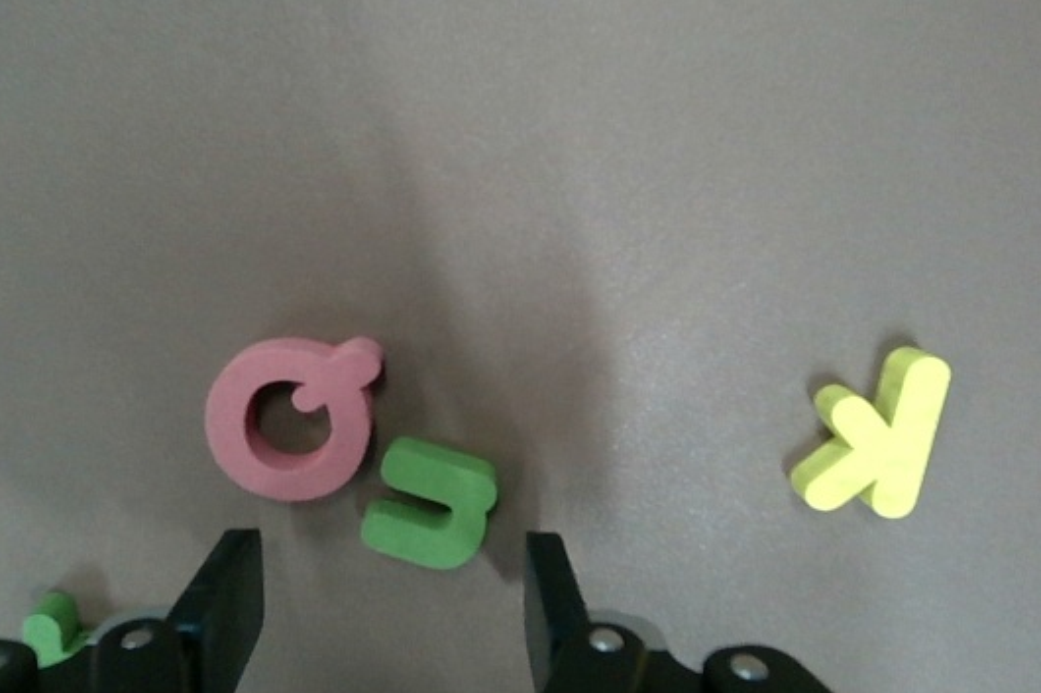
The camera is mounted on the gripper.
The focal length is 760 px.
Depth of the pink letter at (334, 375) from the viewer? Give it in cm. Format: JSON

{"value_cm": 14.7}

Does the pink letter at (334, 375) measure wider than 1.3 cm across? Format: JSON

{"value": true}

